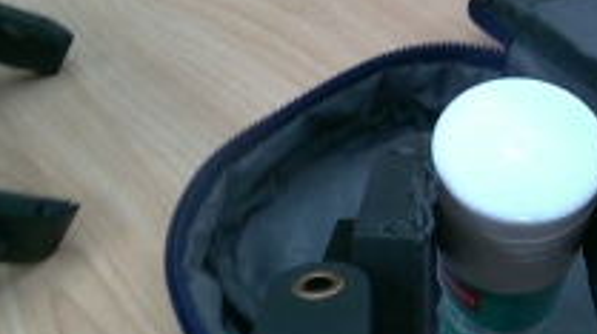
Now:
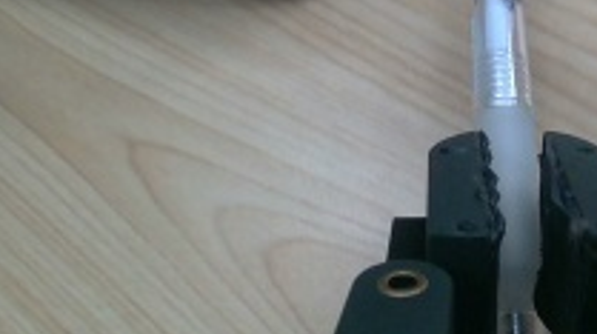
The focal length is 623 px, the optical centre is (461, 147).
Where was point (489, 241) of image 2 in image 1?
on the gripper
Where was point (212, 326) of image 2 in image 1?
out of view
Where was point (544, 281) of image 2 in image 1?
on the gripper
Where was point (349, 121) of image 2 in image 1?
out of view
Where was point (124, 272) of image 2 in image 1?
out of view
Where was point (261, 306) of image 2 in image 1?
out of view
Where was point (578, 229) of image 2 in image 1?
on the gripper
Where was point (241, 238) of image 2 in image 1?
out of view
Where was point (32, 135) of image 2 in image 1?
out of view
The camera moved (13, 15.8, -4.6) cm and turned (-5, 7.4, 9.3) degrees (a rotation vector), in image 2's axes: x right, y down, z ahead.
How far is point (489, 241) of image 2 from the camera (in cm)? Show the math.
Match in image 1: it moves with the camera, so can't triangulate
Estimated depth: about 7.4 cm
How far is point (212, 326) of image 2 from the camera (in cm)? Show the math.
Match in image 1: out of view, so can't triangulate
Estimated depth: about 12.0 cm
